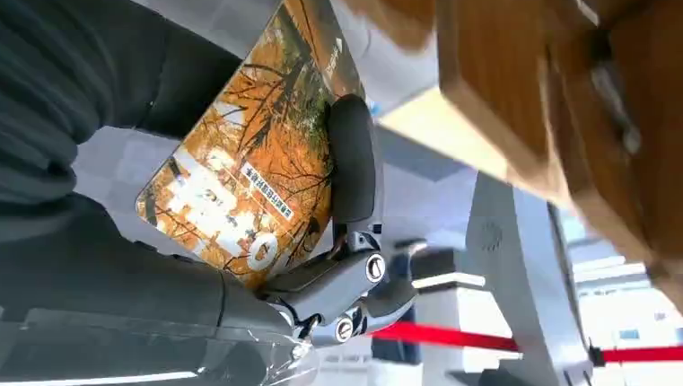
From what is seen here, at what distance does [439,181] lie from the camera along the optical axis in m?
1.98

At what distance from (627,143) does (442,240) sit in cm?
289.4

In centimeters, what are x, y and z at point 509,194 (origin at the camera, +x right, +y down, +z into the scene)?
(51.4, 0.4, 118.1)

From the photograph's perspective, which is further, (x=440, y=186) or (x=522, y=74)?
(x=440, y=186)

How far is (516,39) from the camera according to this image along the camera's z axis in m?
0.06

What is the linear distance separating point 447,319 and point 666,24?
2981mm

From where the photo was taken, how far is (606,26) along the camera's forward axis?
80 mm

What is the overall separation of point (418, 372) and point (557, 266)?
1564mm

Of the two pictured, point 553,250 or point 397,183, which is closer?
point 553,250

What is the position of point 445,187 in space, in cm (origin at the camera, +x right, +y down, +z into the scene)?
(54.5, -3.1, 203.0)

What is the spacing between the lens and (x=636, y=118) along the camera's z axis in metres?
0.07

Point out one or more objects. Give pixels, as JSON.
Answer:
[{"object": "card", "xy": [253, 169]}]

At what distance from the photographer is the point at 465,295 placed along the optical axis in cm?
282.3

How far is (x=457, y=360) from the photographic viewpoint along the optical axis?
2634 millimetres

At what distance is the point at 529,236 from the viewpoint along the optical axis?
115.0cm

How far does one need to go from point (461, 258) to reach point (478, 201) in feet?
6.01

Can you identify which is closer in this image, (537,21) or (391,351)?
(537,21)

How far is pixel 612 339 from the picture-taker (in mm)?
3072
